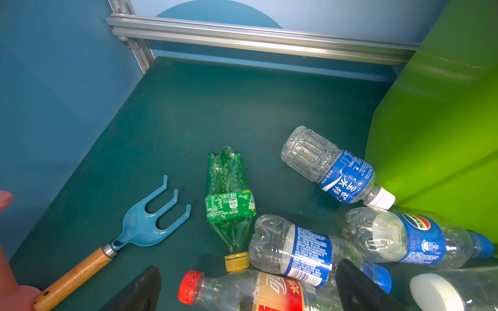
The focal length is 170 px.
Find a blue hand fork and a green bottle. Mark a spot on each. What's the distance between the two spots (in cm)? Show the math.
Blue hand fork: pixel (142, 233), depth: about 24.5 cm
Green bottle: pixel (230, 209), depth: about 23.1 cm
Offset across the image: about 12.9 cm
Depth offset = 24.5 - 23.1 = 1.4 cm
Straight-line distance = sqrt(offset across the image^2 + depth offset^2) = sqrt(12.9^2 + 1.4^2) = 13.0 cm
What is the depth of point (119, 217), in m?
0.26
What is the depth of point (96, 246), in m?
0.24
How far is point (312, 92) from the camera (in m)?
0.39
